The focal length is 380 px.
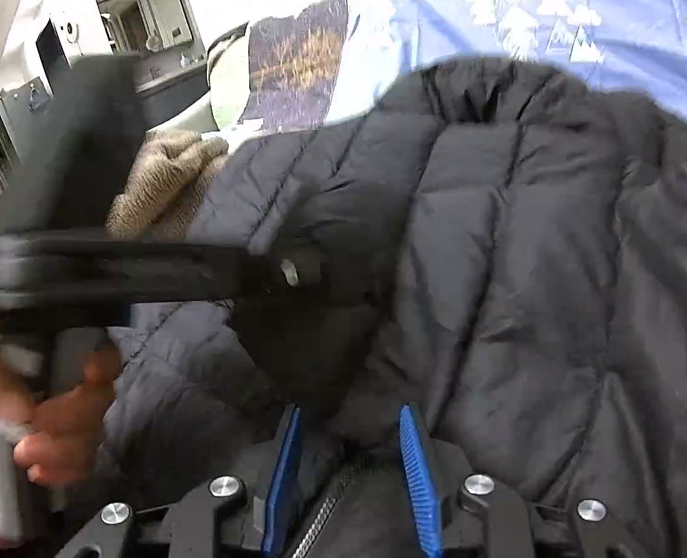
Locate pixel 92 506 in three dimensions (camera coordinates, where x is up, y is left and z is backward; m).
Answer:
(-0.120, 0.142, -0.146)

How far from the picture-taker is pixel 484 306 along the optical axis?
161 millimetres

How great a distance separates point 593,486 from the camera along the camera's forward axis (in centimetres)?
11.2

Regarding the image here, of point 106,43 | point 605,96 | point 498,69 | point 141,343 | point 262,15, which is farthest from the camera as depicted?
point 106,43

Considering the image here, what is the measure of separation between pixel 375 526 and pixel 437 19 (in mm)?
1119

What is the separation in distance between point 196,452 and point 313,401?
0.068m

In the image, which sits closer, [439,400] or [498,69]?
[439,400]

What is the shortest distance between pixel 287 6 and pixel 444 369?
1440mm

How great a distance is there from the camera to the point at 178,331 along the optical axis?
24.8cm

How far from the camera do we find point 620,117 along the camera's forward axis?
163mm

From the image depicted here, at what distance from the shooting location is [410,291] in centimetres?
17.9

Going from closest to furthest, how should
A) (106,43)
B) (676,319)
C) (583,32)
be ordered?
1. (676,319)
2. (583,32)
3. (106,43)

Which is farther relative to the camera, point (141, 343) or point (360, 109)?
point (360, 109)

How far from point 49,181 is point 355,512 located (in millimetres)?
181

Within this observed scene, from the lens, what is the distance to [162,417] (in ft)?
0.614

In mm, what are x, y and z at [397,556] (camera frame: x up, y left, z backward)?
(-104, -20, -113)

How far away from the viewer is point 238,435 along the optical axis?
0.170m

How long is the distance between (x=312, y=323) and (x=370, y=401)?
0.045 meters

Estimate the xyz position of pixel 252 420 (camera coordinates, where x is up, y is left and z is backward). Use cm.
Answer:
(-7.0, 4.6, -17.5)

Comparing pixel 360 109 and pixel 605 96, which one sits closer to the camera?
pixel 605 96

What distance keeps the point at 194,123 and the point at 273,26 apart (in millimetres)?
500

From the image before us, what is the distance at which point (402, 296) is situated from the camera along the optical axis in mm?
180

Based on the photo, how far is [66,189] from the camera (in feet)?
0.384
